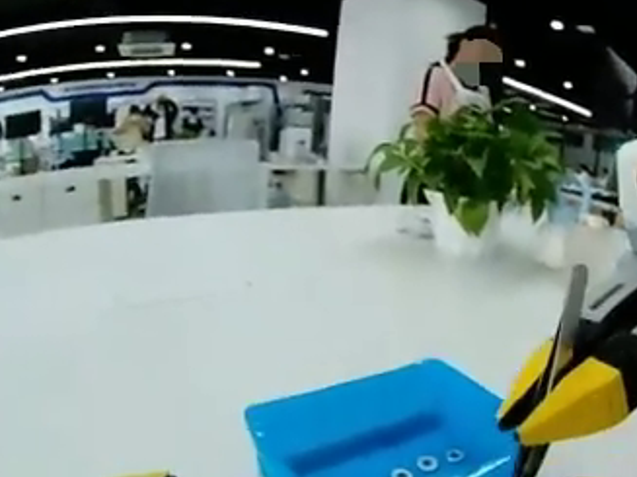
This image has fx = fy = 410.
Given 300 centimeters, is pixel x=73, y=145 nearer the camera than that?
No.
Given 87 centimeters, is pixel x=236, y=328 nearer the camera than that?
Yes.
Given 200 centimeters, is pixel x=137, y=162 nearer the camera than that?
No.
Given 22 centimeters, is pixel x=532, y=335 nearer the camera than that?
No.
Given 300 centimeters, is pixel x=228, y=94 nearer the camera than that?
No.
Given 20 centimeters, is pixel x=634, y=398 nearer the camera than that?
Yes.
